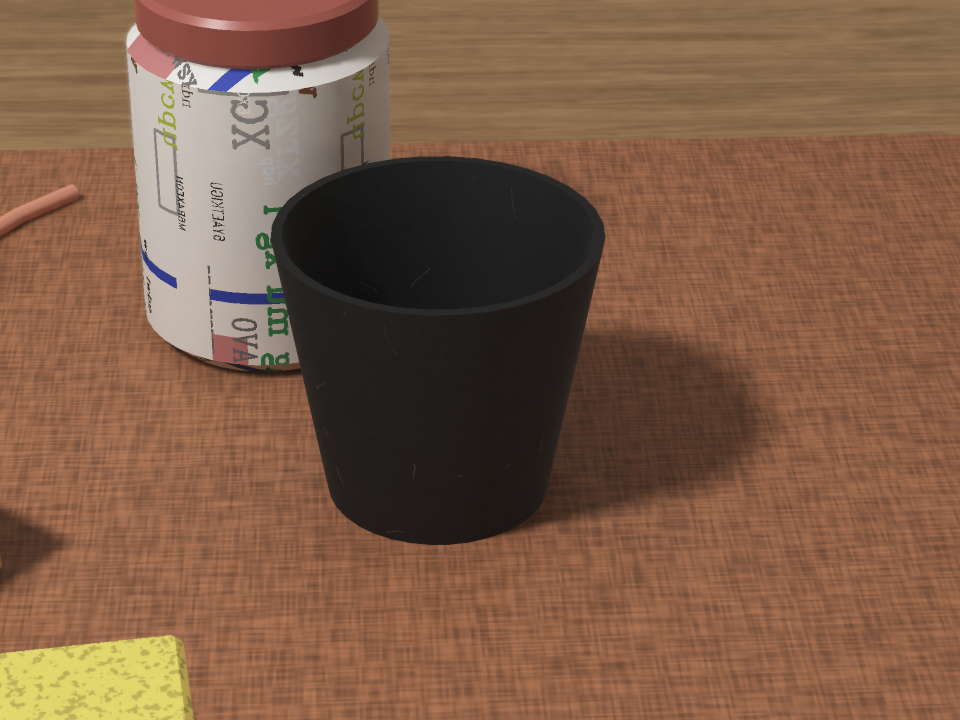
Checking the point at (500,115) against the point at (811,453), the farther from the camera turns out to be the point at (500,115).
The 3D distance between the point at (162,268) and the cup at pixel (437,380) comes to 142 millimetres.
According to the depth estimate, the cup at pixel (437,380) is 642 millimetres from the camera.
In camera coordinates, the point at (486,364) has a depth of 641 millimetres.
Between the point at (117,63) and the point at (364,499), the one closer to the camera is the point at (364,499).
